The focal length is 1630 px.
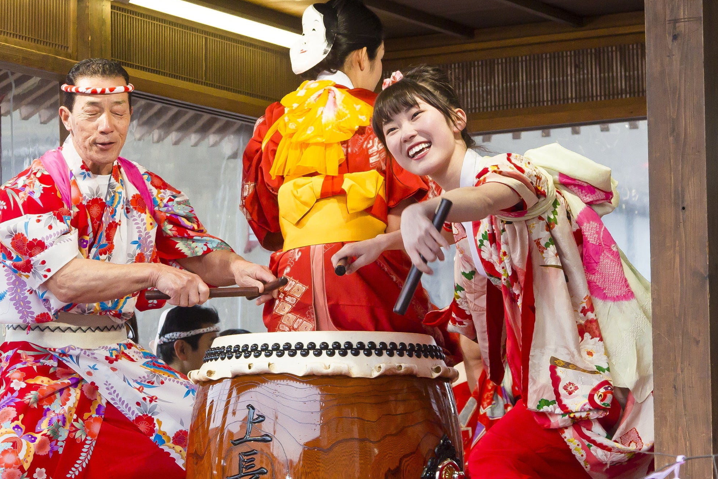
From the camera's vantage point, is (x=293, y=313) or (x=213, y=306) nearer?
(x=293, y=313)

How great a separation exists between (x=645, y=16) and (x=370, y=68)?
106cm

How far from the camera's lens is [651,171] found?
3299mm

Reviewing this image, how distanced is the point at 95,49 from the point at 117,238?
2037 mm

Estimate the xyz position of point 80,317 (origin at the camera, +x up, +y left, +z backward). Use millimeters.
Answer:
(-202, 717, -4171)

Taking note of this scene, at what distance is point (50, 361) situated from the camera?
164 inches

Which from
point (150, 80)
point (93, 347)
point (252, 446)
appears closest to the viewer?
point (252, 446)

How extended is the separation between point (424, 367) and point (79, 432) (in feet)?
3.33

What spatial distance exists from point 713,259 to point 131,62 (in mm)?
3568

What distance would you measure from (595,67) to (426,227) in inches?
158

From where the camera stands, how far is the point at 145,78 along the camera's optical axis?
6.38 m

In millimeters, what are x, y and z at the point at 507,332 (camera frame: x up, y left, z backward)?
(-205, -326, -3621)

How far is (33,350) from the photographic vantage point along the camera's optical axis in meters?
4.15

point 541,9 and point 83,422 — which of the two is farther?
point 541,9

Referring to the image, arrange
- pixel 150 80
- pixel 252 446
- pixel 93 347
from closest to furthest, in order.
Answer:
1. pixel 252 446
2. pixel 93 347
3. pixel 150 80

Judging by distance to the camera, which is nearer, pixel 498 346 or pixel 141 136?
pixel 498 346

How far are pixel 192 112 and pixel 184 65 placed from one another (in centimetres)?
50

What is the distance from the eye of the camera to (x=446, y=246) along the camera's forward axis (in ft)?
10.7

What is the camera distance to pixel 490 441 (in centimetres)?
357

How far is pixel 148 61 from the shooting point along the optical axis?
6.42 meters

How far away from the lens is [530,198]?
135 inches

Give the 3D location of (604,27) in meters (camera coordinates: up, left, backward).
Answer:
(0.88, -1.02, -6.91)

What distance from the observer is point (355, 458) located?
3.49m
